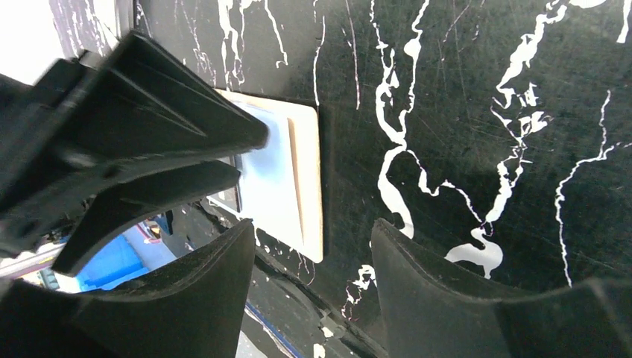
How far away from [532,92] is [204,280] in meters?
0.118

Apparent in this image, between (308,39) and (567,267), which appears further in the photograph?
(308,39)

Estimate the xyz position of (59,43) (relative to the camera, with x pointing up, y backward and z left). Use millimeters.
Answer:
(260, -599, 482)

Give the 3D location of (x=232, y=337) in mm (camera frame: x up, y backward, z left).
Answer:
(-53, -109, 28)

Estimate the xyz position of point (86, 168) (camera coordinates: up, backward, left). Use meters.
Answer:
(0.005, -0.123, 0.088)

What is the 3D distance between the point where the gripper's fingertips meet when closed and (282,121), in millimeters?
70

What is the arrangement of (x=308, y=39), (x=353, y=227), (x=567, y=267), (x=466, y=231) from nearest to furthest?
(x=567, y=267), (x=466, y=231), (x=308, y=39), (x=353, y=227)

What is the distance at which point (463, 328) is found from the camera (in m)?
0.056

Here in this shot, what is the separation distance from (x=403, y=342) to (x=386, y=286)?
2.4cm

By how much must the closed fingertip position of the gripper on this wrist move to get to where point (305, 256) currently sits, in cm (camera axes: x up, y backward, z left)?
(-3.5, -8.6, 0.6)

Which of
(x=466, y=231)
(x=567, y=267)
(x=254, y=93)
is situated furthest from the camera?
(x=254, y=93)

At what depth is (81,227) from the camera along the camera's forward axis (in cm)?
18.7

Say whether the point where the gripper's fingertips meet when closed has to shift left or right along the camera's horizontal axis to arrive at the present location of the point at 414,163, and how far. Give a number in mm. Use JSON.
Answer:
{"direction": "right", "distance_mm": 47}

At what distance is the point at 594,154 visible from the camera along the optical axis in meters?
0.101

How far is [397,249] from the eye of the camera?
0.335 feet

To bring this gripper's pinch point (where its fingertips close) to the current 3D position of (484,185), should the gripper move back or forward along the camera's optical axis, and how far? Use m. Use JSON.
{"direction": "back", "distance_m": 0.021}

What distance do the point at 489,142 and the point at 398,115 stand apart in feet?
0.132

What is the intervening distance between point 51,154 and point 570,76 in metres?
0.181

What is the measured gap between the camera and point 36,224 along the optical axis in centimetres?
12.3

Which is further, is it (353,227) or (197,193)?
(197,193)

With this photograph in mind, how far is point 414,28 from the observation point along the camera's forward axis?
0.422ft

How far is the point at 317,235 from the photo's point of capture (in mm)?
206

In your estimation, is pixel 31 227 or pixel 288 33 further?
pixel 288 33

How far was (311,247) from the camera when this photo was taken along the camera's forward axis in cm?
21.4

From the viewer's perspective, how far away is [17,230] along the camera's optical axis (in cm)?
11.8

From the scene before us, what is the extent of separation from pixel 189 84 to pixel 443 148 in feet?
0.408

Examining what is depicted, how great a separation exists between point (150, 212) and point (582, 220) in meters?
0.218
